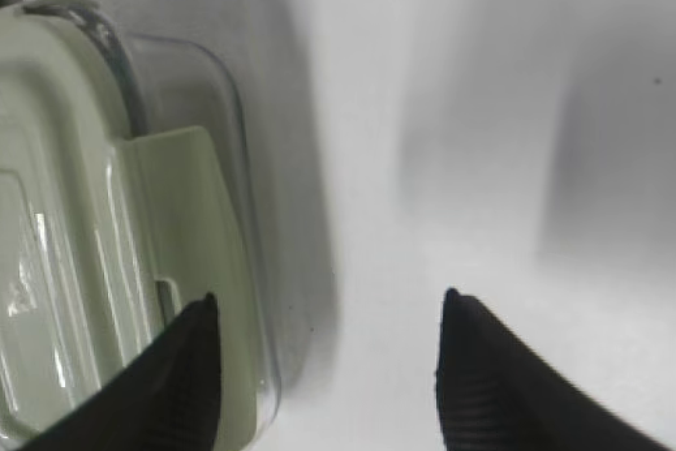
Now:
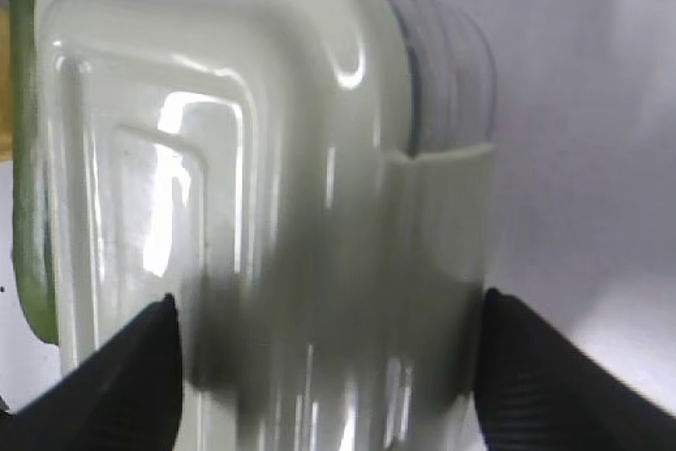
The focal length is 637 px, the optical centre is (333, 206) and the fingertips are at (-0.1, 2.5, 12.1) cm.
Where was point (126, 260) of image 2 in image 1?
out of view
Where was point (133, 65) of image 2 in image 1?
out of view
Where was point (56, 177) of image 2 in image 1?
out of view
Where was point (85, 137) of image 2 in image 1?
out of view
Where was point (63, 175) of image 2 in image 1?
out of view
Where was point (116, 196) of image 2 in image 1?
out of view
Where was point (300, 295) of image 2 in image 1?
[90, 255]
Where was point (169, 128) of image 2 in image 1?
out of view
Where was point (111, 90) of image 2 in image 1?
out of view
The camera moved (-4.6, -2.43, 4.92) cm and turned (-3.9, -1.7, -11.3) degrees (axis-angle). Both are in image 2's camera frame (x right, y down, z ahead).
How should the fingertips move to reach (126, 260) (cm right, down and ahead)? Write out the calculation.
In image 1: out of view, so can't triangulate
Depth by eye ~ 13.1 cm
Right of the camera = (x - centre x) * depth / focal length = (126 - 333) * 13.1 / 637 = -4.3 cm
Down from the camera = (y - centre y) * depth / focal length = (260 - 206) * 13.1 / 637 = 1.1 cm
From the fingertips = (right, down, depth) - fingertips = (-4.3, 1.1, 13.1) - (-0.1, 2.5, 12.1) = (-4.2, -1.4, 1.0) cm
Between the fingers? no
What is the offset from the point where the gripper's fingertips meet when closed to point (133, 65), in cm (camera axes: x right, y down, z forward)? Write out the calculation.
In image 1: out of view, so can't triangulate
Depth by eye ~ 11.4 cm
Right of the camera = (x - centre x) * depth / focal length = (133 - 333) * 11.4 / 637 = -3.6 cm
Down from the camera = (y - centre y) * depth / focal length = (65 - 206) * 11.4 / 637 = -2.5 cm
From the fingertips = (right, down, depth) - fingertips = (-3.6, -2.5, 11.4) - (-0.1, 2.5, 12.1) = (-3.5, -5.0, -0.7) cm
Between the fingers? no
